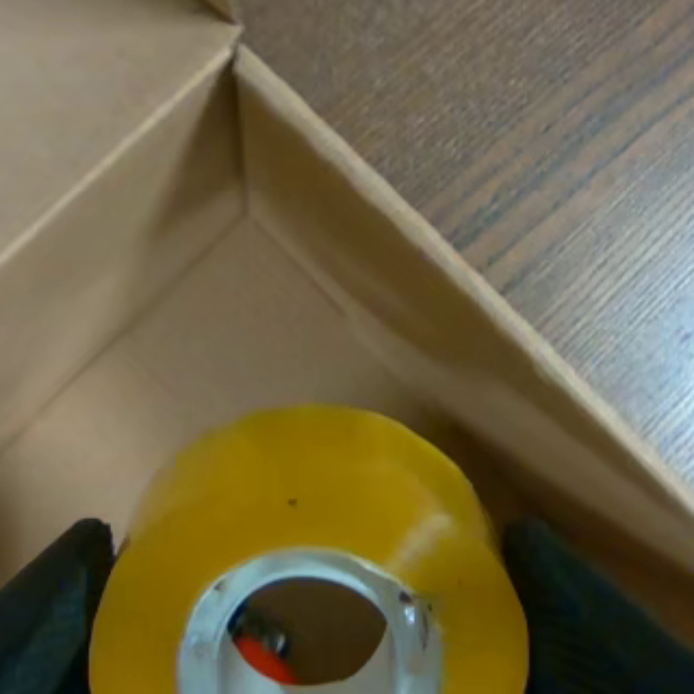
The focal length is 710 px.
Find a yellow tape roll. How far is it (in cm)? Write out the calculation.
Position in the image: (311, 478)
Edges: (126, 549), (495, 549)
Size in the image = 495 − 126 = 369 px
True size ≈ 4.0 cm
Distance = focal length × true size ÷ size in the image = 710 × 4.0 ÷ 369 = 7.7 cm
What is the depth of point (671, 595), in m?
0.137
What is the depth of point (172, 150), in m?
0.131
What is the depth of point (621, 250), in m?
0.219
